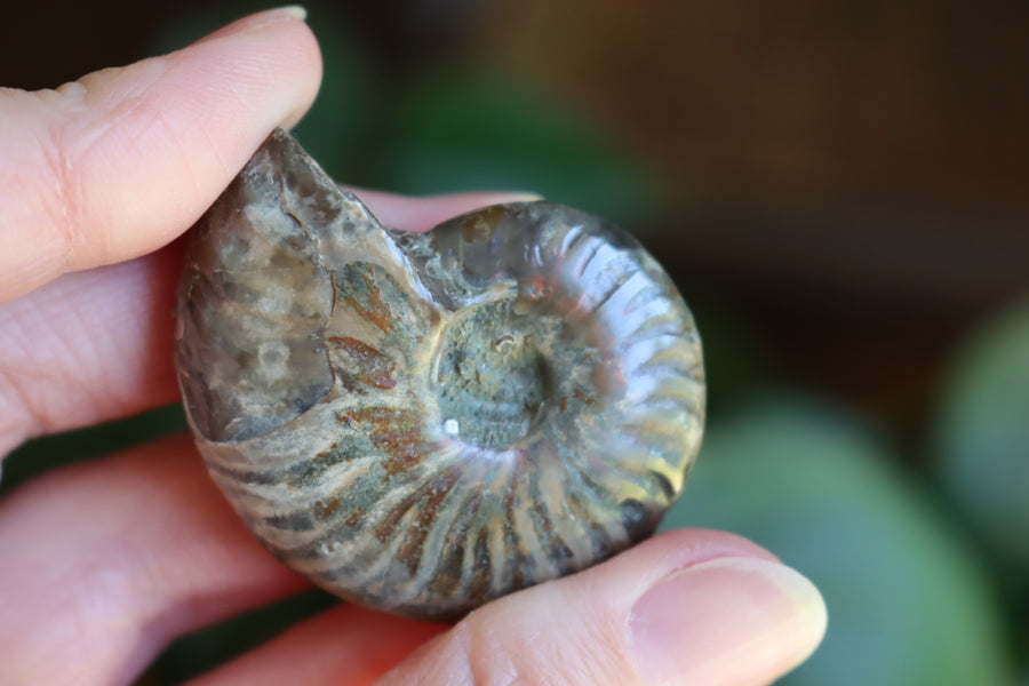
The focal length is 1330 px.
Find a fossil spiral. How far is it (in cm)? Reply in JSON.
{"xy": [432, 387], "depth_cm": 12.7}
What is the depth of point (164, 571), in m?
0.153
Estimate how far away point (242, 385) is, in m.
0.123
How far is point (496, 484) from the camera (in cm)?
12.8
